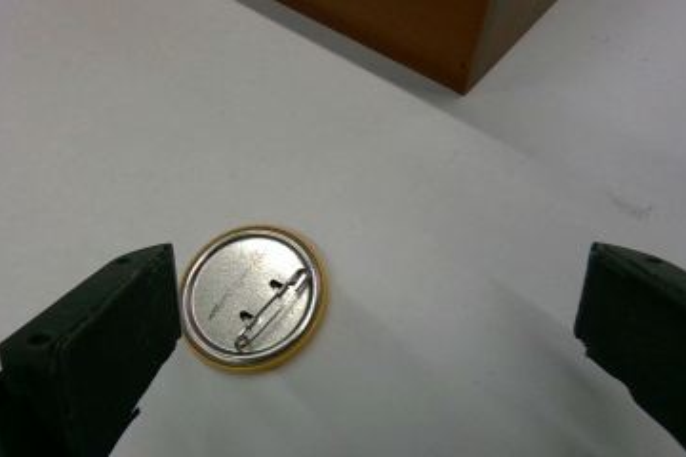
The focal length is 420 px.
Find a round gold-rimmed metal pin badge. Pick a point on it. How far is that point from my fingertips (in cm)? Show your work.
Where the fingertips would meet: at (371, 252), depth ~ 11.2 cm
Round gold-rimmed metal pin badge: at (254, 280), depth ~ 12.3 cm
Ahead = object depth - fingertip depth = 12.3 - 11.2 = 1.1 cm
Right of the fingertips ~ -3.4 cm
Down from the fingertips ~ 0.9 cm
Distance = sqrt(ahead**2 + right**2 + down**2) = sqrt(1.1**2 + (-3.4)**2 + 0.9**2) = 3.7 cm
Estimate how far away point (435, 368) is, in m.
0.109
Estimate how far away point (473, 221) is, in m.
0.128
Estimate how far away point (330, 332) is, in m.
0.116
